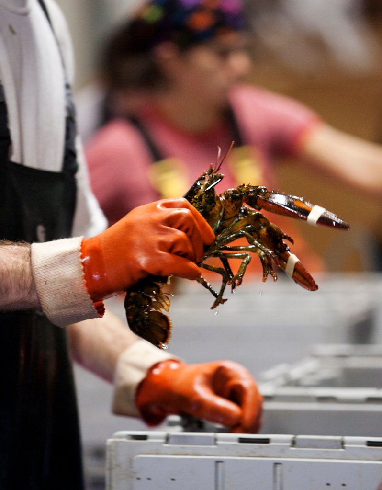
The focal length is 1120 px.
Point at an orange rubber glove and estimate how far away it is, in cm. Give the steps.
Location: (146, 247)
Opposite edges: (84, 274), (206, 222)
Size in the image = √((206 − 84)² + (274 − 222)²) = 133 px
True size ≈ 15.7 cm
Depth = focal length × true size ÷ size in the image = 1120 × 15.7 ÷ 133 = 132.2 cm
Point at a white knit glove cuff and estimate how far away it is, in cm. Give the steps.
Location: (61, 281)
Opposite edges: (50, 241), (72, 323)
Size in the image = √((72 − 50)² + (323 − 241)²) = 85 px
True size ≈ 10.1 cm
Depth = focal length × true size ÷ size in the image = 1120 × 10.1 ÷ 85 = 133.1 cm
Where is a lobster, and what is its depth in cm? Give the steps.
Location: (226, 230)
Opposite edges: (128, 322), (302, 198)
Size in the image = √((302 − 128)² + (322 − 198)²) = 214 px
True size ≈ 27.0 cm
Depth = focal length × true size ÷ size in the image = 1120 × 27.0 ÷ 214 = 141.3 cm
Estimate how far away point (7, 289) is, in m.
1.34
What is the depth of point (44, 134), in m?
1.55
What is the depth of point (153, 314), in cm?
136.3
